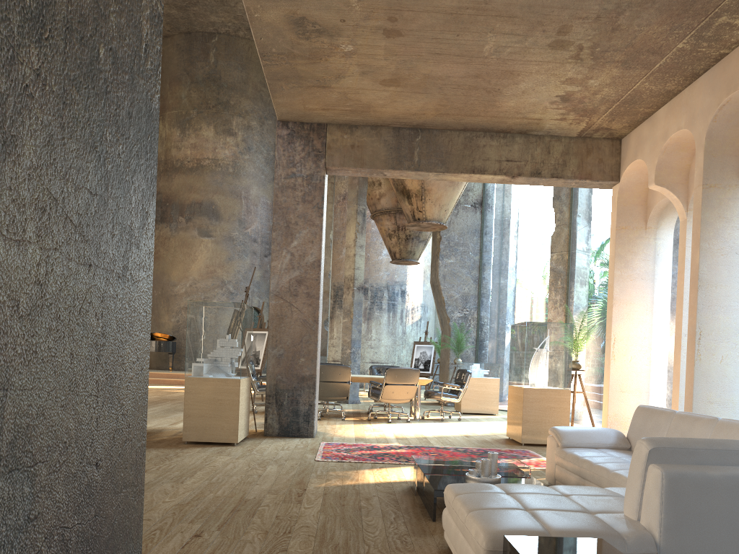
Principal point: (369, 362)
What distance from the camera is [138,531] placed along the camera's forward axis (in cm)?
117

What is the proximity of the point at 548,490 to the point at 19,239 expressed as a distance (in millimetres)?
2939

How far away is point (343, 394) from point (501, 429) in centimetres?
252

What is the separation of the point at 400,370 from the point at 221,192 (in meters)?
13.7

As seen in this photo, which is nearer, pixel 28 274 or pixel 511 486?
pixel 28 274

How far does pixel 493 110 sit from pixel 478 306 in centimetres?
741

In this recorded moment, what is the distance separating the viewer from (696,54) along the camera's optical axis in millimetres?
5685

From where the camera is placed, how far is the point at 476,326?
47.0ft

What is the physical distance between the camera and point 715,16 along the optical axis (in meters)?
5.06

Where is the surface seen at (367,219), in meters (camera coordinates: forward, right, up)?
(21.17, -0.06, 4.78)

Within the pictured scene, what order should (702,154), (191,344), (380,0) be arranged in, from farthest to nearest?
(191,344) > (702,154) > (380,0)

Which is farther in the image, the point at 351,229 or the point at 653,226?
the point at 351,229

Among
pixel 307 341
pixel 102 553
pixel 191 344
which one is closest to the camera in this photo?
pixel 102 553

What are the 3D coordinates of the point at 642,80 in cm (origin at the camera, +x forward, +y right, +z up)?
(624, 269, 278)

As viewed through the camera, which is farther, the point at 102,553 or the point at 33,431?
the point at 102,553

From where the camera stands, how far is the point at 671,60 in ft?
19.1

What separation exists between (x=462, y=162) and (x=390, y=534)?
18.1 ft

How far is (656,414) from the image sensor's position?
4.77 m

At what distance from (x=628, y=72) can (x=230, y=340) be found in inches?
897

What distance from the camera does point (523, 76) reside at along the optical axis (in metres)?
6.26

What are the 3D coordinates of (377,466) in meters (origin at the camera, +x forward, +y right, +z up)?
(5.91, 0.08, -0.97)

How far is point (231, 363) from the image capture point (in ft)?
92.1

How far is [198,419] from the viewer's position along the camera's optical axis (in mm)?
6808
